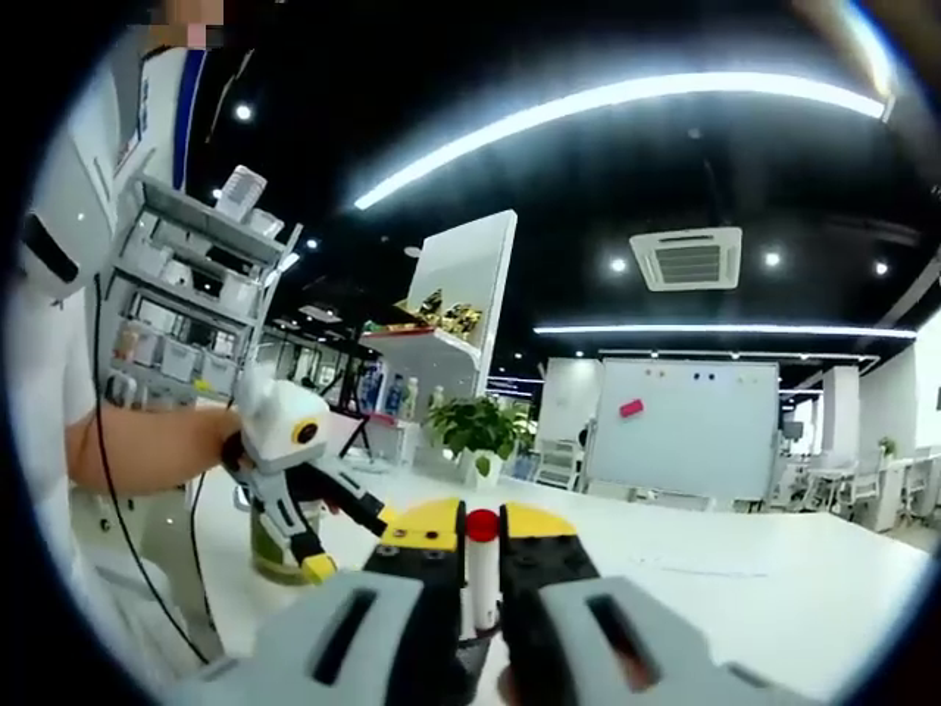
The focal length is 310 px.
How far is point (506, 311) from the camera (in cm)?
471.1
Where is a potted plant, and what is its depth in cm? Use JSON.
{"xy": [478, 433], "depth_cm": 96.7}
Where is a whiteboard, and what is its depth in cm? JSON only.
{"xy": [700, 440], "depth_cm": 106.2}
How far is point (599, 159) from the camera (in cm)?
195.8
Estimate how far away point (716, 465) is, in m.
0.984
